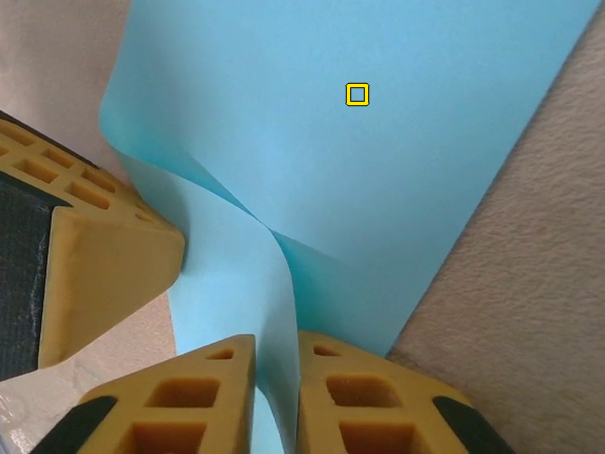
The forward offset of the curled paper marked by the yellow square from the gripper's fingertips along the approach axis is 8 mm.
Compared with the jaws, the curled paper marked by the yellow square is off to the right.
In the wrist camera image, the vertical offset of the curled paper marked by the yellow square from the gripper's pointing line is 57 mm up.
